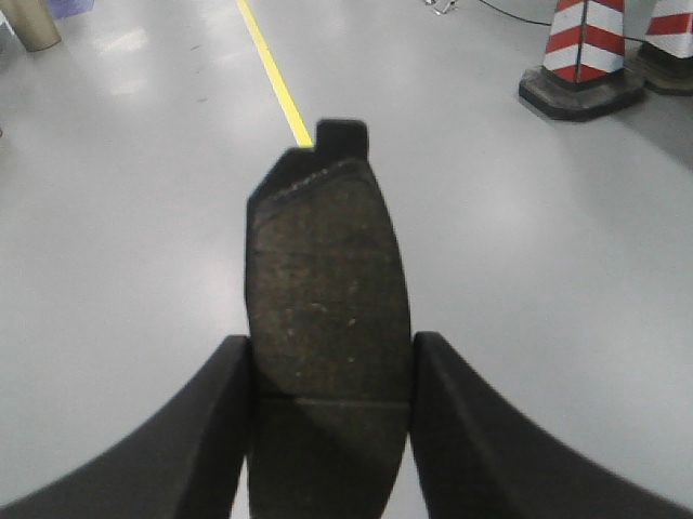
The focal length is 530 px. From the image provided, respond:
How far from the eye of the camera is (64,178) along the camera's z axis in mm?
2178

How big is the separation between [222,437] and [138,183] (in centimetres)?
209.2

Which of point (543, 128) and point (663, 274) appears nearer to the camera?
point (663, 274)

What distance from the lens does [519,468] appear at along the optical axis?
94mm

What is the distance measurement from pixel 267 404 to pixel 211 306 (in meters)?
1.275

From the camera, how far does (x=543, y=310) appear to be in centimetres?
129.3

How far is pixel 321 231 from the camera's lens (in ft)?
0.443

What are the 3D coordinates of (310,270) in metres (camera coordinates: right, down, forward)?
(-0.006, 0.009, 0.134)

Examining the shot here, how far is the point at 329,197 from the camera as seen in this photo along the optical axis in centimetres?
10.0

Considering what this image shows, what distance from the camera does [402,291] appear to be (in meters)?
0.137

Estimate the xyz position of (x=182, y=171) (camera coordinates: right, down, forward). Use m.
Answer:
(-0.578, -0.249, 2.059)

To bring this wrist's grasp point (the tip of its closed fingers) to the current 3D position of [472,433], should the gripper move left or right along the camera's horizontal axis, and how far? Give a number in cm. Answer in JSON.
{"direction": "right", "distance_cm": 2.4}

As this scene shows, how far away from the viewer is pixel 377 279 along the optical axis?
5.31 inches

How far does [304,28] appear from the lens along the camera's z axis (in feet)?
9.675

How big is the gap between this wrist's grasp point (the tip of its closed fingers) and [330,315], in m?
0.017

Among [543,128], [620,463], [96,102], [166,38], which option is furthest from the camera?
[166,38]

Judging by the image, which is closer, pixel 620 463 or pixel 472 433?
pixel 472 433

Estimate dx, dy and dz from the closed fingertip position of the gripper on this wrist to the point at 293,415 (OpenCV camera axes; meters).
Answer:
(-0.010, 0.016, 0.016)

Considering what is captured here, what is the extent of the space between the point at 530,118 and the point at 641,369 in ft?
3.421

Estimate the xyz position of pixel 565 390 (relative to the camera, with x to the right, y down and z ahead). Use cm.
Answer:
(49.0, 32.6, 113.4)

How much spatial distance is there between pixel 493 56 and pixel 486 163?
0.788m

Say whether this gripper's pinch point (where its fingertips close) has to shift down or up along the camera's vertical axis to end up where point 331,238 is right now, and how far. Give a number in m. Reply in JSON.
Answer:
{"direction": "up", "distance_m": 0.030}

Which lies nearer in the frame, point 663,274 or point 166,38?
point 663,274

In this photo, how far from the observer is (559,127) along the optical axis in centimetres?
183.6

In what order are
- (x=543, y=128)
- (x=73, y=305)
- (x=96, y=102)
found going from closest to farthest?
(x=73, y=305), (x=543, y=128), (x=96, y=102)

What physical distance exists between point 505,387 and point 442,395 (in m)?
1.083

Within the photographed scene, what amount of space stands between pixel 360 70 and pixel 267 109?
18.67 inches
